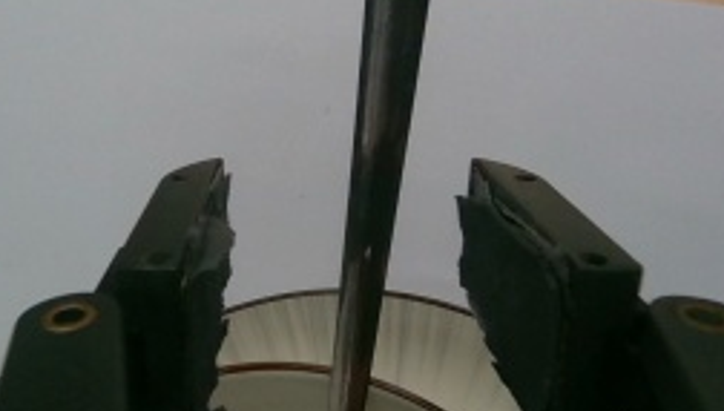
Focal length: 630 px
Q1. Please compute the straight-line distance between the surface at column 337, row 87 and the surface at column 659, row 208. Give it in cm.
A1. 12.0

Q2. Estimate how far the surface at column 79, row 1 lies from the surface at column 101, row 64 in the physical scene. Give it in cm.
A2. 4.5

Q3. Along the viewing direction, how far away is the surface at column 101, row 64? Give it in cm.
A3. 25.5

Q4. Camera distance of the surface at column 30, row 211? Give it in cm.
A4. 22.1

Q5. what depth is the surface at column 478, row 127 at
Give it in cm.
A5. 23.3

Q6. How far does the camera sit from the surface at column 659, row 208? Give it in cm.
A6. 21.6

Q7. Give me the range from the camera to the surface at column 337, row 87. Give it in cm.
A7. 24.3

